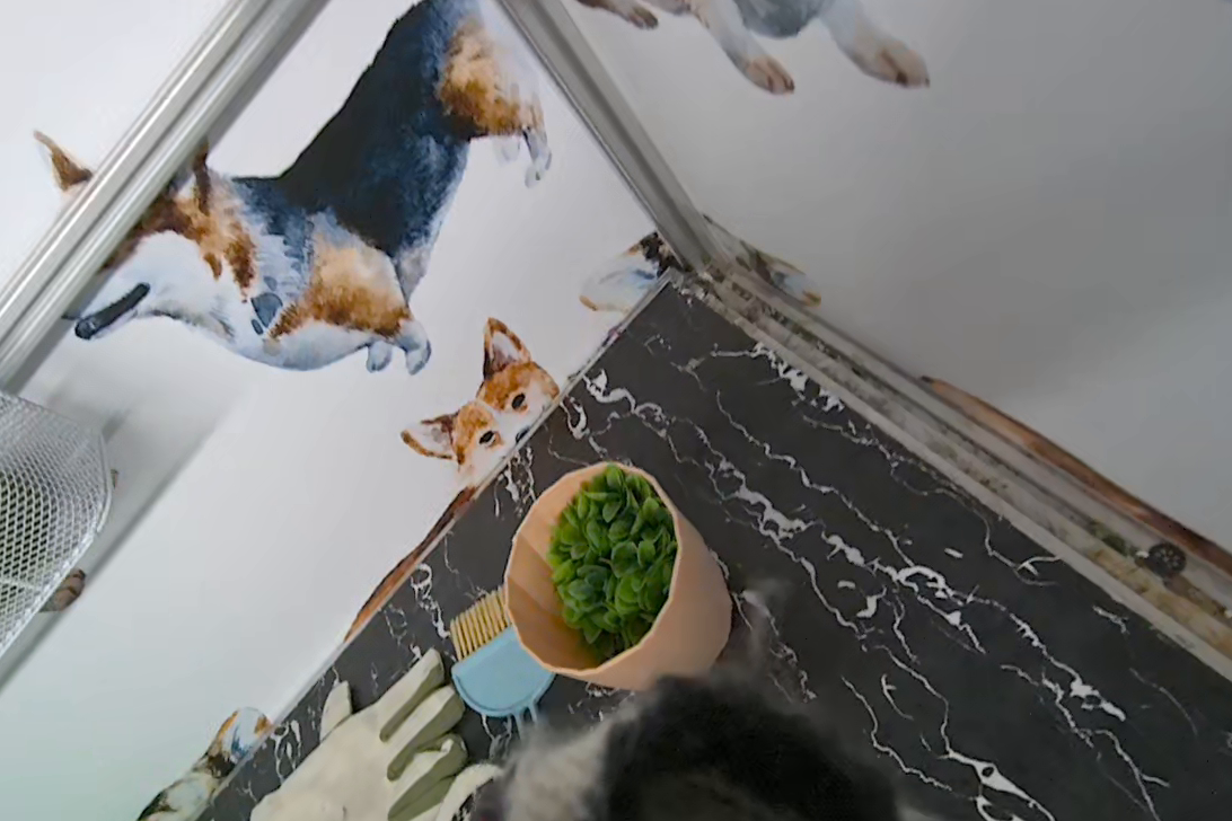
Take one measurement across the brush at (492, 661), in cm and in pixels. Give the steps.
Physical span ≈ 11.0 cm
Edge pixels: (464, 612), (525, 718)
Span in pixels = sqrt((525 - 464)^2 + (718 - 612)^2) = 122 px
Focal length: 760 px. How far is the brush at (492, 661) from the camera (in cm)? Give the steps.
Depth = focal length * physical span / span in pixels = 760 * 11.0 / 122 = 68.5 cm
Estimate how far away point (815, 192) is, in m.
0.471
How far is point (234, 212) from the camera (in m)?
0.557
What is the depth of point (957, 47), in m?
0.285
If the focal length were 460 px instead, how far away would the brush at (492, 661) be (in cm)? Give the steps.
Depth = focal length * physical span / span in pixels = 460 * 11.0 / 122 = 41.5 cm
